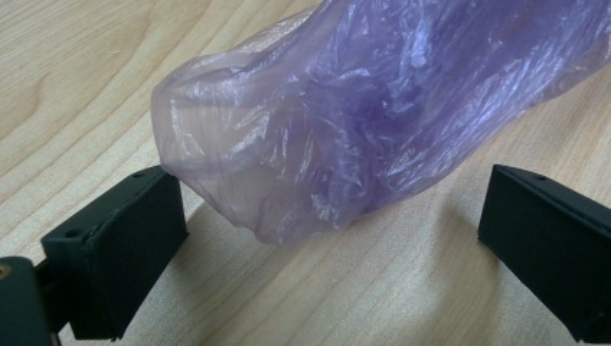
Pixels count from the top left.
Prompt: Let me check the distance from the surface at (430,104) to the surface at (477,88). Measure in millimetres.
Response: 17 mm

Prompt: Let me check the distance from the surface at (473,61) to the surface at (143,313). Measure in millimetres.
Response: 128 mm

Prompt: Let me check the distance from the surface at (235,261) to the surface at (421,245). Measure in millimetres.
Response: 56 mm

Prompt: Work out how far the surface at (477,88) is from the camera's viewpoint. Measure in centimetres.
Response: 10.0 cm

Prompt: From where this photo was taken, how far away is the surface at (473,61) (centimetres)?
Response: 10.3 cm

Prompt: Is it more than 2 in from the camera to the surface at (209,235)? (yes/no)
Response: yes

